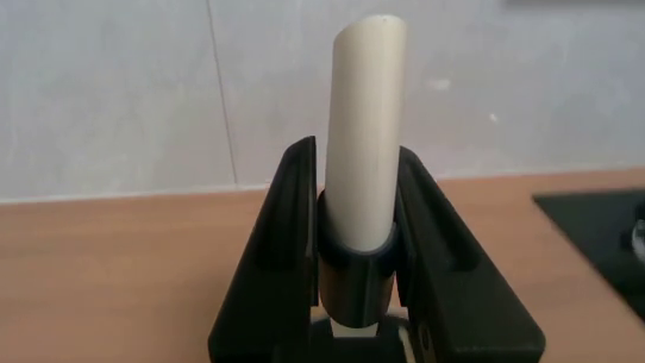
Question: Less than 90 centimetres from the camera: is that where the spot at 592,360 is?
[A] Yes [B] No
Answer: A

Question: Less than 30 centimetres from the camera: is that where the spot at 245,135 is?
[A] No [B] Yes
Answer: A

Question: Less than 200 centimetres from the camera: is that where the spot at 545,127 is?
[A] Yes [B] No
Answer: A

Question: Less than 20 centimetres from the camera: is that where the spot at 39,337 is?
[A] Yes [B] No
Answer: B

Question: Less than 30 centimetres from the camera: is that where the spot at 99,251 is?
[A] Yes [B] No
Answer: B

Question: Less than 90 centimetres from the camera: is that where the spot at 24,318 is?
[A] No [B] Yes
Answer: B

